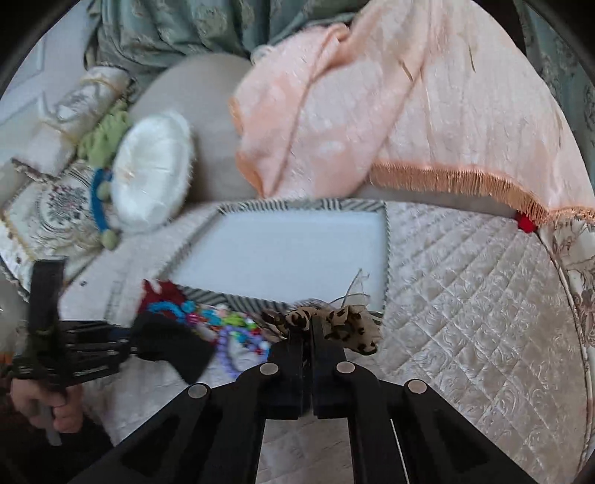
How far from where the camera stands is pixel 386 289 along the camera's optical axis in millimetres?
226

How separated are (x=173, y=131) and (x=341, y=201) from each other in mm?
499

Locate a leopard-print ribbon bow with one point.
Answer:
(350, 323)

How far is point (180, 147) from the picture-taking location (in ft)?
1.62

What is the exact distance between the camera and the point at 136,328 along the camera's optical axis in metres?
0.20

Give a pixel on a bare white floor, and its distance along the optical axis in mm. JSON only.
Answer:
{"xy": [298, 245], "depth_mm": 366}

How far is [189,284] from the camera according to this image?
0.34 m

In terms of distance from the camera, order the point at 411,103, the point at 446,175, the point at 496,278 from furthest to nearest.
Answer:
1. the point at 446,175
2. the point at 411,103
3. the point at 496,278

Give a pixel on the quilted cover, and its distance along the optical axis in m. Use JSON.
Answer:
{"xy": [465, 297], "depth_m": 0.232}

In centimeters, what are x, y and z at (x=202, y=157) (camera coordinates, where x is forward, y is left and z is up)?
(57.7, 28.5, 31.3)

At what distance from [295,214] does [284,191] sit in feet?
0.39

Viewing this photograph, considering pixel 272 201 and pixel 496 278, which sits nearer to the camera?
pixel 496 278

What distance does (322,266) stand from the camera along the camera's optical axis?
1.045ft

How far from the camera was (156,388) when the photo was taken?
204 millimetres

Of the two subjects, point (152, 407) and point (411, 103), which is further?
point (411, 103)

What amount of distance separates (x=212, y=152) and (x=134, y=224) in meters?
0.32

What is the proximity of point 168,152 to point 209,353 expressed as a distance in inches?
20.77

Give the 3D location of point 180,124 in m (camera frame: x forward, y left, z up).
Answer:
(0.499, 0.337, 0.396)

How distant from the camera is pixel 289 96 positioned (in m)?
0.39

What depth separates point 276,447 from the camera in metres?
0.15
